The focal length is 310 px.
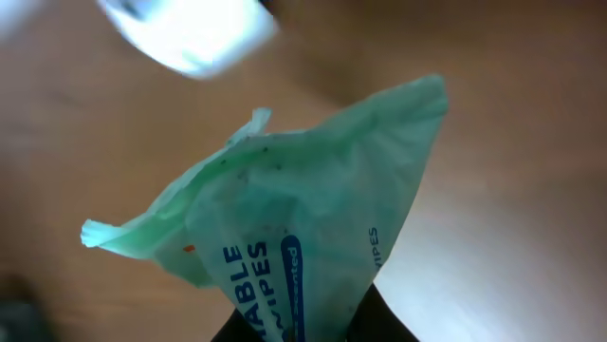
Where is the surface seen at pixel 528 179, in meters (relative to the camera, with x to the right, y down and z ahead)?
(0.158, 0.007, 0.211)

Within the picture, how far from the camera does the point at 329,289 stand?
6.9 cm

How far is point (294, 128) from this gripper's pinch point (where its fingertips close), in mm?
182

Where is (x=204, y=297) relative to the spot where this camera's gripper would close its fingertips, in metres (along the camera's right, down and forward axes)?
(-0.098, 0.095, 0.216)

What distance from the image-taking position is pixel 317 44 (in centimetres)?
25.0

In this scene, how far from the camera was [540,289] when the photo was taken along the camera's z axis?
215 millimetres

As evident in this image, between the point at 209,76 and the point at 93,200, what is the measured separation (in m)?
0.20

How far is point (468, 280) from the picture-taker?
0.23 meters

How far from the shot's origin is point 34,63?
0.36m

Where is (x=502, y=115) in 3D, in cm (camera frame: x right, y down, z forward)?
(14.0, -3.8, 21.3)

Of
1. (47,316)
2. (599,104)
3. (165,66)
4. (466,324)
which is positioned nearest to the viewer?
(599,104)

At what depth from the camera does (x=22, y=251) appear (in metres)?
0.40

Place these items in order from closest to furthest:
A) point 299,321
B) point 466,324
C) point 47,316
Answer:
point 299,321 → point 466,324 → point 47,316

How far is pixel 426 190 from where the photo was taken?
0.23 meters

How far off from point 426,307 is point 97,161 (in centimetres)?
36.1

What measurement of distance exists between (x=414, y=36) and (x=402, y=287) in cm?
19.4

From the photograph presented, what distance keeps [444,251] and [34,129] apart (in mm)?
467

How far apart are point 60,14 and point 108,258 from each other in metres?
0.28

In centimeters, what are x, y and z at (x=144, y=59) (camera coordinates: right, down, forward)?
(-15.6, -11.0, 30.7)

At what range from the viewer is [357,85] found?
243 mm

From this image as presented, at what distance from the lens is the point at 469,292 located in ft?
0.76

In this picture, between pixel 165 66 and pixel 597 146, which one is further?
pixel 165 66

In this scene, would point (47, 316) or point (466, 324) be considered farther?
point (47, 316)

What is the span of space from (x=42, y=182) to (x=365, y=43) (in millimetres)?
409

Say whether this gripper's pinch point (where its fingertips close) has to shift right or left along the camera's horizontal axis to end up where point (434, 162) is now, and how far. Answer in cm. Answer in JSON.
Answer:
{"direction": "right", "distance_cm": 10.1}

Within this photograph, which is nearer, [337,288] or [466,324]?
[337,288]

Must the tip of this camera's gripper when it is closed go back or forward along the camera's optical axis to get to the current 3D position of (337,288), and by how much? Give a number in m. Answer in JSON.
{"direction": "back", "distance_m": 0.029}
